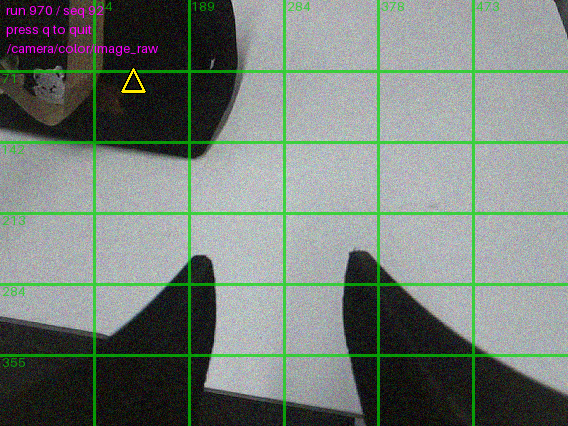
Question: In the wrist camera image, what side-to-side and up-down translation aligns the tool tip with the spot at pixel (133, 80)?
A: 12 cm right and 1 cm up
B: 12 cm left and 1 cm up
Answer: B

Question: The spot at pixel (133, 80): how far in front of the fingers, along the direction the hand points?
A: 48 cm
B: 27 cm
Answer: B

